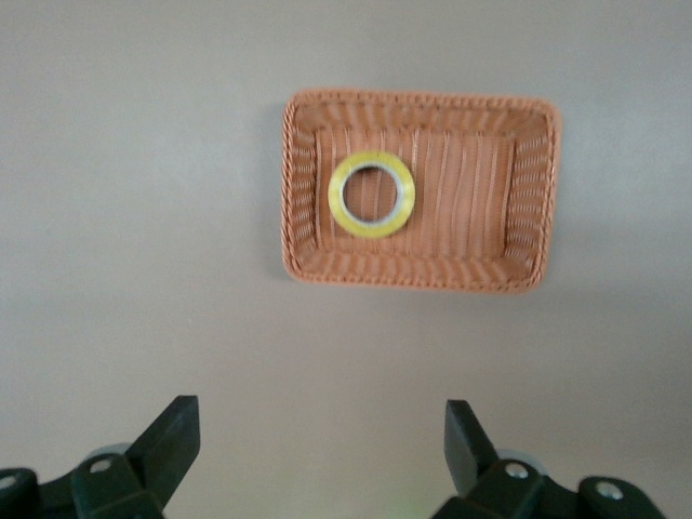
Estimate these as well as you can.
Tell me which is wider in reality: the tape seen at (359, 161) or the basket seen at (479, 154). -> the basket
Which horizontal direction does the basket seen at (479, 154) take toward the tape seen at (359, 161) in this image, right or left? -> left
